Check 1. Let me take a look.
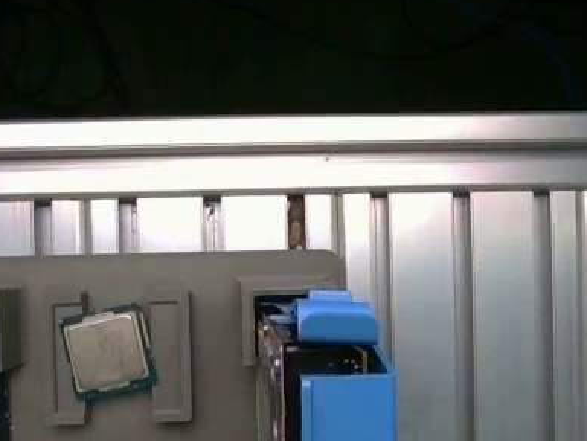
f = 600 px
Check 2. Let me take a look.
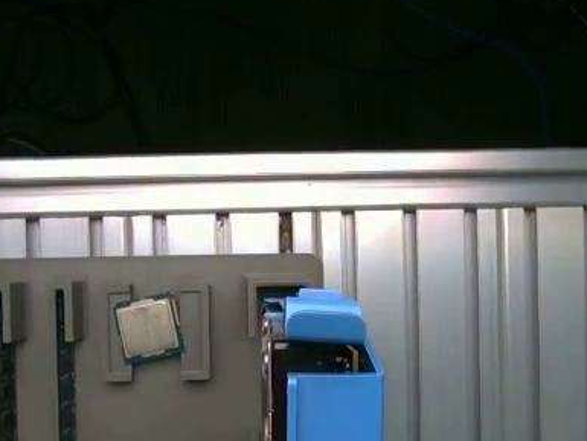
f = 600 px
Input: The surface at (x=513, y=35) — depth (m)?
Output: 1.285
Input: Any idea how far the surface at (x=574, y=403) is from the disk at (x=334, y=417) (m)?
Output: 0.337
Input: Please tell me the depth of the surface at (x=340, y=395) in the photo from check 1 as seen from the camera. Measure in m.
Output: 0.126
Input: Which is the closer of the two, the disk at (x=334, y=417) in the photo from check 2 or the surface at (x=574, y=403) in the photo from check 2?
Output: disk at (x=334, y=417) in the photo from check 2
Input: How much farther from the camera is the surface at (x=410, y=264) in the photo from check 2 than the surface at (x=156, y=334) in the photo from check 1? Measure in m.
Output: 0.128
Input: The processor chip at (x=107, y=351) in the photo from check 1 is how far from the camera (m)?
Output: 0.258
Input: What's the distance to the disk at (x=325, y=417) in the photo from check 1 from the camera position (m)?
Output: 0.125
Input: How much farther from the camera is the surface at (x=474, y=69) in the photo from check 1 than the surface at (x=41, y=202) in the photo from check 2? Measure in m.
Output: 0.764
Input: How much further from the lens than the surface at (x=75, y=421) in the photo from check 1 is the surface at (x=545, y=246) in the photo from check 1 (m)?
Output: 0.041
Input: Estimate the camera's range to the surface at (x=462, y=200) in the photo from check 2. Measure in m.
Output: 0.395
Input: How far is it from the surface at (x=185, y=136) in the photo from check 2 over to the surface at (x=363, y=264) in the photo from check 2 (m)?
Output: 0.894
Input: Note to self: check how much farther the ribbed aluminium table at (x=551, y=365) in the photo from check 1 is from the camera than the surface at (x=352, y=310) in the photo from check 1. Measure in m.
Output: 0.162
